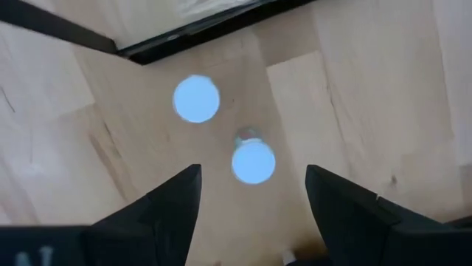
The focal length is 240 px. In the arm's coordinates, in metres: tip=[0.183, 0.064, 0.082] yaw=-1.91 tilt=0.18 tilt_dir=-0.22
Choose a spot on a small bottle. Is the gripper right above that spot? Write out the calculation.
Small bottle: pixel (254, 162)
Where the gripper would land: (254, 153)
Error right in the image: about -0.001 m
Error up in the image: about -0.006 m
Image right, in the arm's axes = (cos(yaw), sin(yaw)) = (cos(-1.91), sin(-1.91)) = (-0.333, -0.943)
Image up, in the arm's axes = (-sin(yaw), cos(yaw)) = (0.943, -0.333)
Move = error right * image right + error up * image up = -0.001 * (-0.333, -0.943) + (-0.006) * (0.943, -0.333) = (-0.005, 0.003) m
Target = tip + move = (0.183, 0.064) + (-0.005, 0.003) = (0.178, 0.067) m
Distance to move = sqrt((-0.005)^2 + 0.003^2) = 0.006 m
Lined up (within 0.02 m)? 0.006 < 0.02, so yes
